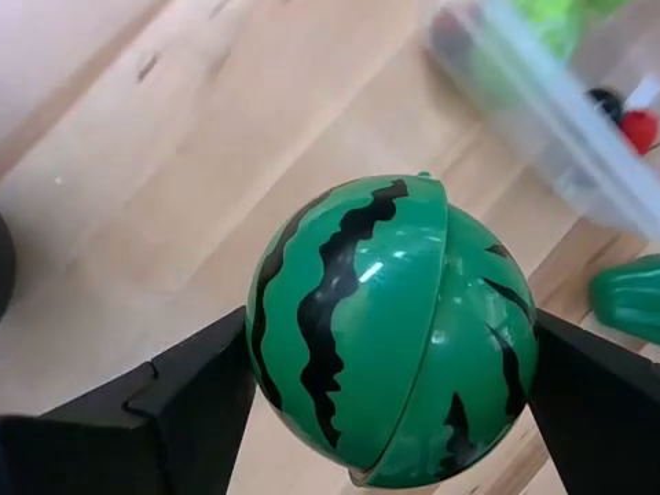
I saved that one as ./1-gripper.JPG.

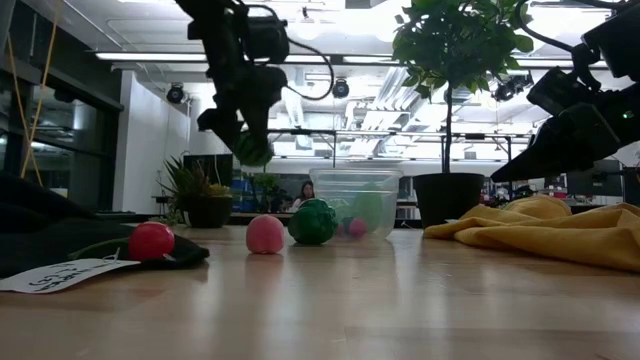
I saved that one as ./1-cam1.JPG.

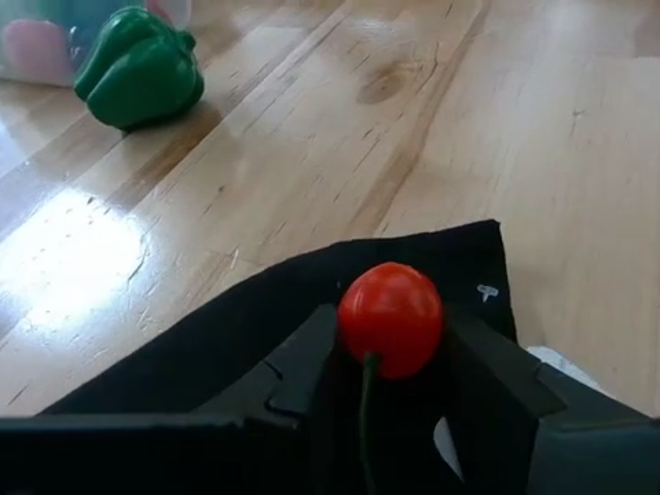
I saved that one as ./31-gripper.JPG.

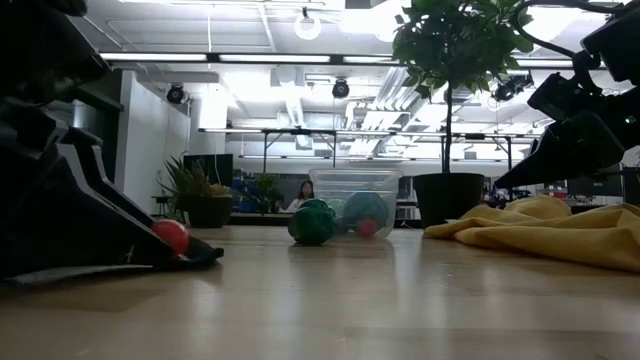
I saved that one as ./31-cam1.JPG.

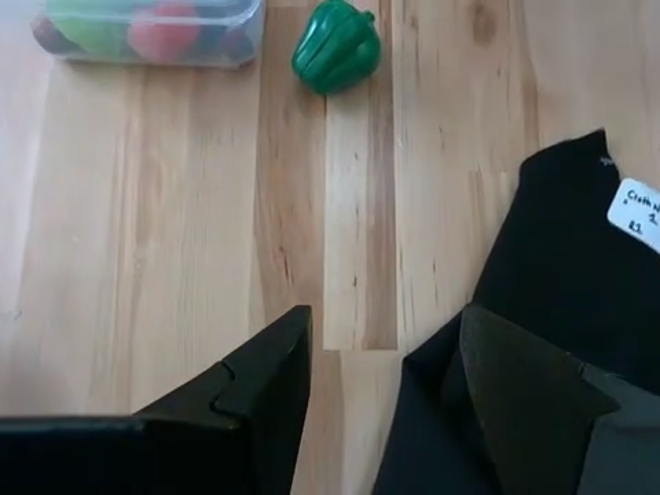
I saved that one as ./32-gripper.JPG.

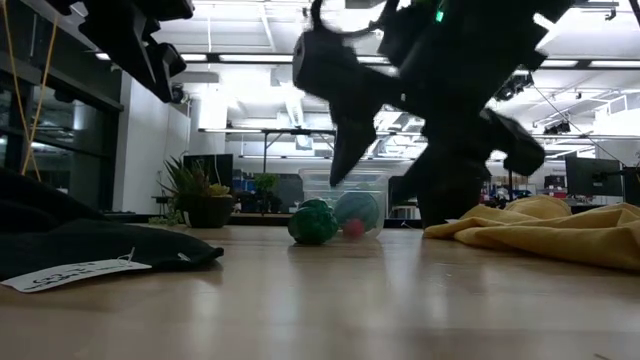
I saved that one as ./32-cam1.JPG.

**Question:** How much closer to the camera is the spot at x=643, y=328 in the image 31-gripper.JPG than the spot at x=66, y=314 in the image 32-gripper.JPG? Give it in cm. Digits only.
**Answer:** 15.7

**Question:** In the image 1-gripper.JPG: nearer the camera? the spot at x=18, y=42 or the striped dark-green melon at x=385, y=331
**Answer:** striped dark-green melon at x=385, y=331

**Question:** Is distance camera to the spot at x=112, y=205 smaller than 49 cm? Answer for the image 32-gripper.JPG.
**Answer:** yes

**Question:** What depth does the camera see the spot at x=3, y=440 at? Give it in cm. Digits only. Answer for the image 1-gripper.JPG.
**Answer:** 3.7

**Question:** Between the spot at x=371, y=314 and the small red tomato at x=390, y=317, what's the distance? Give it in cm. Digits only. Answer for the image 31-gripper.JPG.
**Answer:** 0.4

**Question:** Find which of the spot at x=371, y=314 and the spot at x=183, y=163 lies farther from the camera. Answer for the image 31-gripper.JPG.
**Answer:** spot at x=183, y=163

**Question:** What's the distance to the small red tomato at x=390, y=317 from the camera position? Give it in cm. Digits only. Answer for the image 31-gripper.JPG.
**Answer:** 8.9

